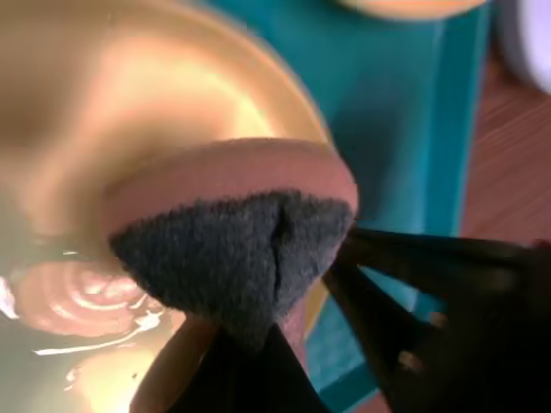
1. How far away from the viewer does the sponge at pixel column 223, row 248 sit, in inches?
Looks like 3.0 in.
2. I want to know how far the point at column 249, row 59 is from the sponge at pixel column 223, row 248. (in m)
That's roughly 0.083 m.
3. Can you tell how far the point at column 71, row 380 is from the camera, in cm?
Approximately 13.2 cm.
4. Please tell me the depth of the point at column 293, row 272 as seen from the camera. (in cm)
I'd estimate 8.2 cm.
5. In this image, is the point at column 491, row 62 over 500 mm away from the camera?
no
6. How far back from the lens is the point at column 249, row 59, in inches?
That's 5.2 in.
